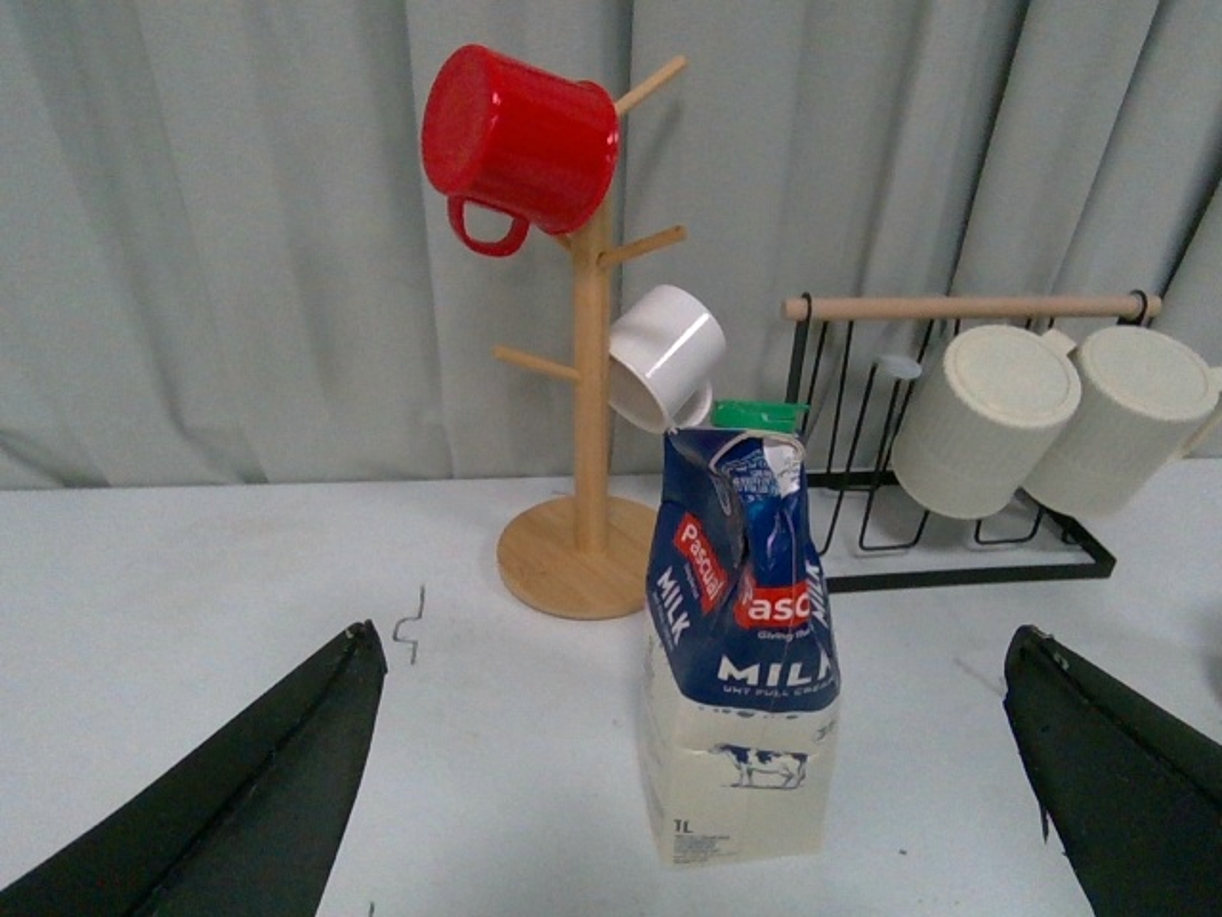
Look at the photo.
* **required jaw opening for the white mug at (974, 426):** 7.5 centimetres
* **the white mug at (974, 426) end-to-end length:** 12.2 centimetres
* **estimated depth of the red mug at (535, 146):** 33.8 centimetres
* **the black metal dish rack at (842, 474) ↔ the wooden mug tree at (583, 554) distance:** 23.0 centimetres
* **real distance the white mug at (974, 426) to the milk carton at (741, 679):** 23.6 centimetres
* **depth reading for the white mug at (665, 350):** 45.5 centimetres
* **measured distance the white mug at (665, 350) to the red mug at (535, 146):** 15.3 centimetres
